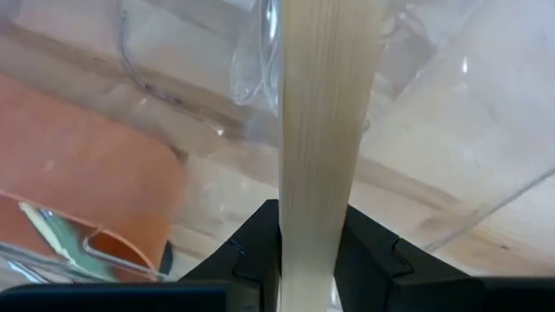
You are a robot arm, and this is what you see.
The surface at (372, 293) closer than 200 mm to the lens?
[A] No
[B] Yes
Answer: [B]
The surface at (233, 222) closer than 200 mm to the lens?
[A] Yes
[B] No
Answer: [B]
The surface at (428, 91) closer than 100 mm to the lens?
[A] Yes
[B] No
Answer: [B]
